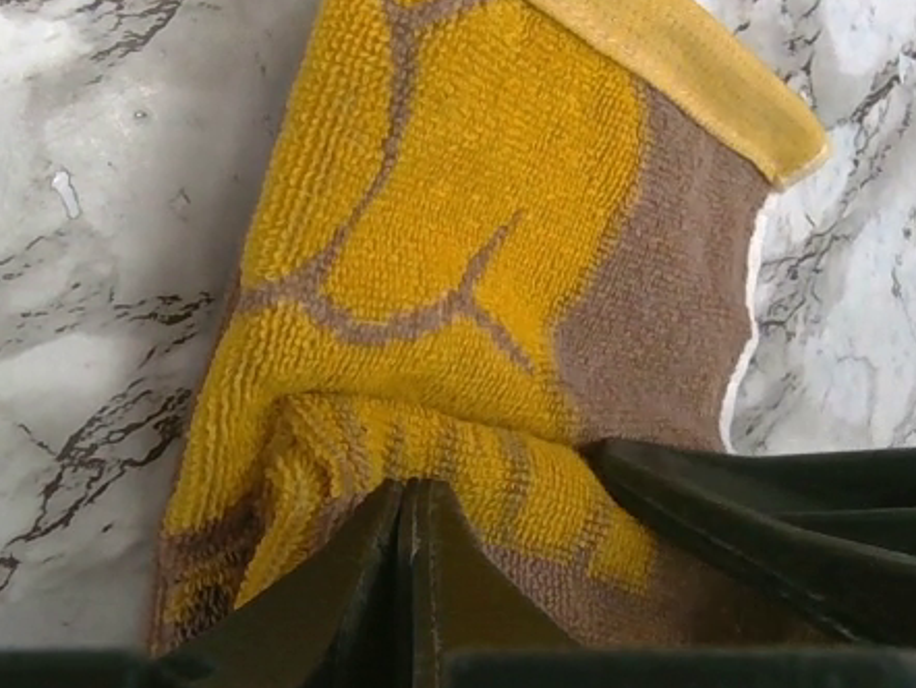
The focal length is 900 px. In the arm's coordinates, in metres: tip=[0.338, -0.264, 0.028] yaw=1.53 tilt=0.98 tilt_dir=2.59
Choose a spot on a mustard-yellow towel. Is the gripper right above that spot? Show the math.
Mustard-yellow towel: at (539, 146)
Spot straight below the gripper: (348, 483)
Gap right in the image ~ 0.020 m
Gap up in the image ~ 0.058 m
Image right, in the arm's axes = (cos(yaw), sin(yaw)) = (cos(1.53), sin(1.53)) = (0.041, 0.999)
Image up, in the arm's axes = (-sin(yaw), cos(yaw)) = (-0.999, 0.041)
Move = gap right * image right + gap up * image up = 0.020 * (0.041, 0.999) + 0.058 * (-0.999, 0.041) = (-0.057, 0.022) m
Target = tip + move = (0.338, -0.264) + (-0.057, 0.022) = (0.281, -0.242) m
Length of the move = sqrt((-0.057)**2 + 0.022**2) = 0.061 m
Lined up (within 0.02 m)? 0.061 >= 0.02, so no
